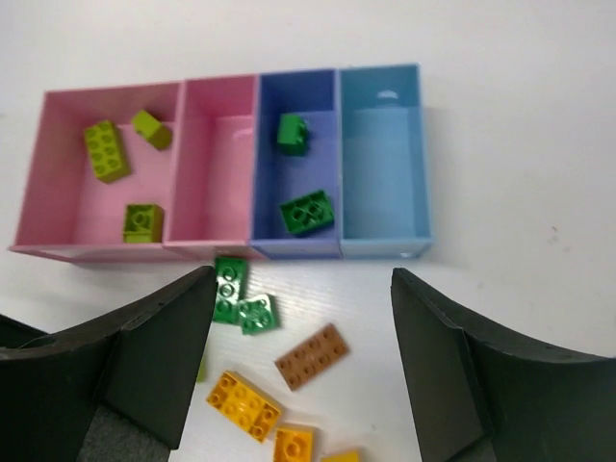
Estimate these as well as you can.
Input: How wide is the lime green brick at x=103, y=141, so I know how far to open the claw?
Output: 37 millimeters
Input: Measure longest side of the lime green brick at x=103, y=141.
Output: 68 millimeters
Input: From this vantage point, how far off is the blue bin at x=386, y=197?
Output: 381 millimeters
